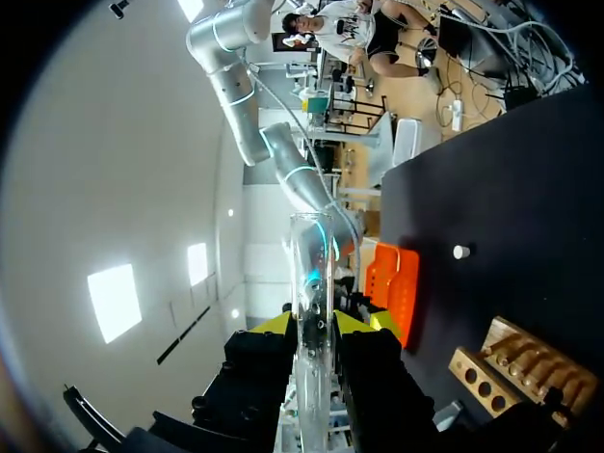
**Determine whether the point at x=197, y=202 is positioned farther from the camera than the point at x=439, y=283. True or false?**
true

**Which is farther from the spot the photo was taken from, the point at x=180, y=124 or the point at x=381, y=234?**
the point at x=180, y=124

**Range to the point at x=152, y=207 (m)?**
I'd estimate 1.84m.

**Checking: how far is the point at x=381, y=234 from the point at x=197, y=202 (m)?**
Estimated: 3.09m.

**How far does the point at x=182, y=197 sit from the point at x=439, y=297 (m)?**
I get 3.00m.

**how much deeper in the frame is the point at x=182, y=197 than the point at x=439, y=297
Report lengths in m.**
Roughly 2.19m farther from the camera.

